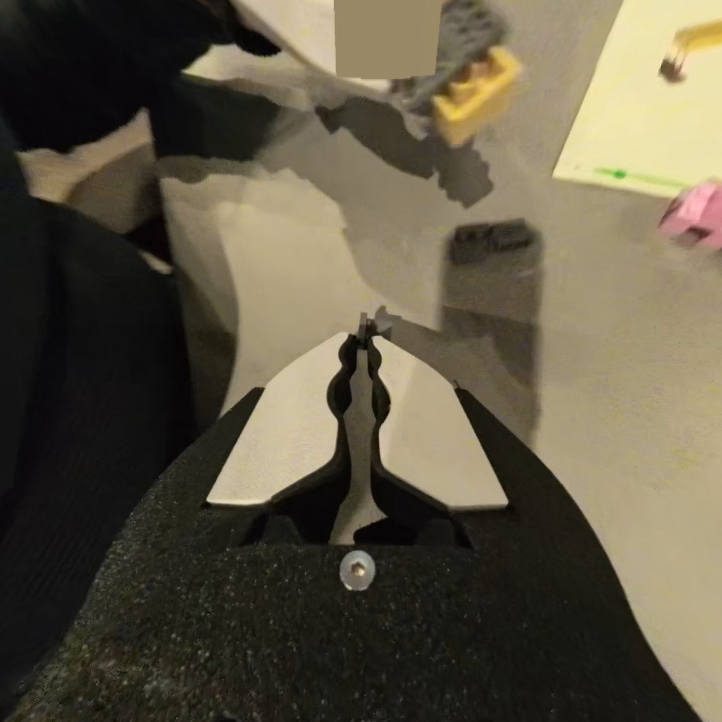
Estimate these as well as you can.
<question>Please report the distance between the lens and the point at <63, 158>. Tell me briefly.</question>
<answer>The camera is separated from the point at <63, 158> by 0.351 m.</answer>
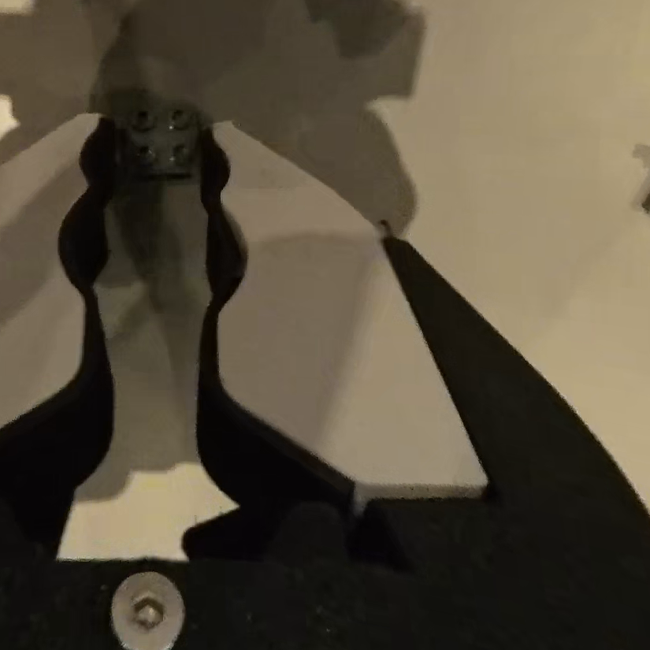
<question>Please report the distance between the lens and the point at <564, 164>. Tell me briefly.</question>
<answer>The camera is separated from the point at <564, 164> by 0.166 m.</answer>
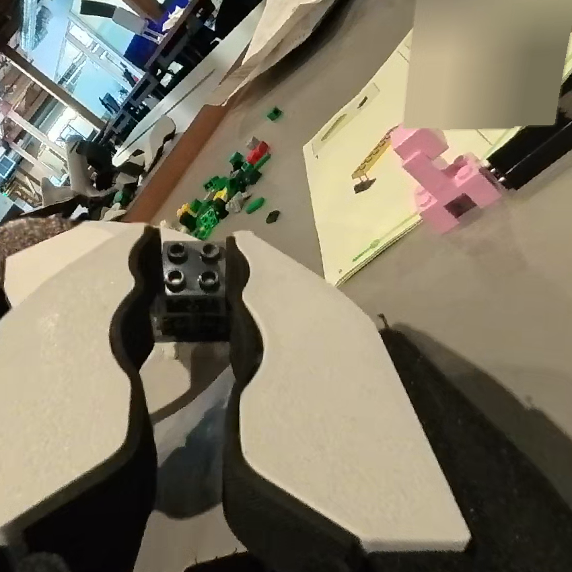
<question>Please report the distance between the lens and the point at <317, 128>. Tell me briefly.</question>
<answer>The camera is separated from the point at <317, 128> by 0.395 m.</answer>
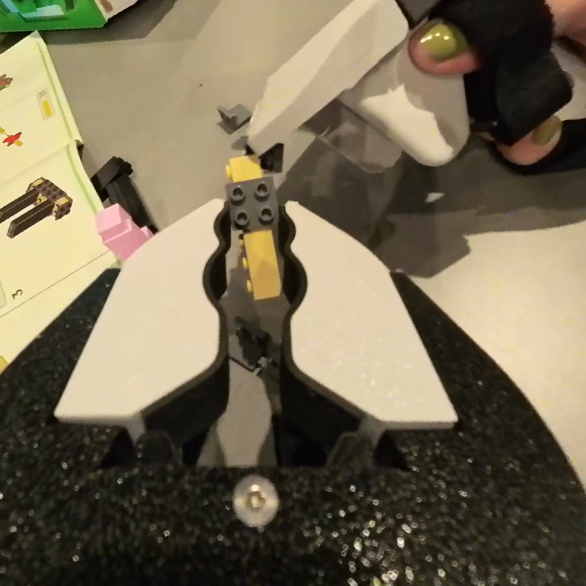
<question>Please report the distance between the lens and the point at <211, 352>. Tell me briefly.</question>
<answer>The camera is separated from the point at <211, 352> by 0.075 m.</answer>
